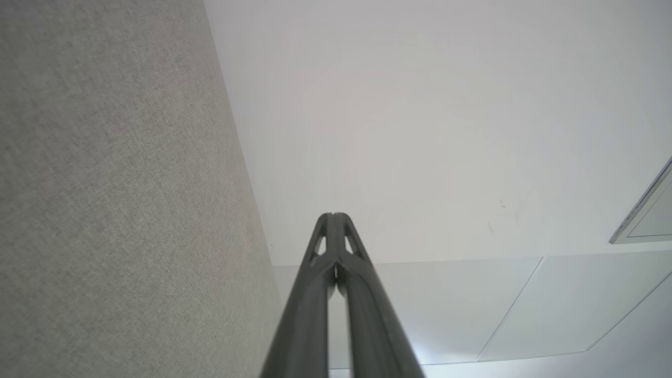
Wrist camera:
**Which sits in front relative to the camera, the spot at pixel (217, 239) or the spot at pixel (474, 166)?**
spot at pixel (217, 239)

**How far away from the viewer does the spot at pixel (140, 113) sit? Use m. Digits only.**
0.185

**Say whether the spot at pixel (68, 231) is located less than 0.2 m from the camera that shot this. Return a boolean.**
True

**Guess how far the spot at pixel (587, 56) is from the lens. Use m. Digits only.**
0.374

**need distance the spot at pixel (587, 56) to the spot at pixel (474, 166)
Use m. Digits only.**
0.238

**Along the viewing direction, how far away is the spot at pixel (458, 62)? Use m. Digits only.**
0.388

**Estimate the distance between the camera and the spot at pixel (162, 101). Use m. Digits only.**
0.210

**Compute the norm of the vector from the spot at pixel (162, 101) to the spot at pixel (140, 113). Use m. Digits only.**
0.030

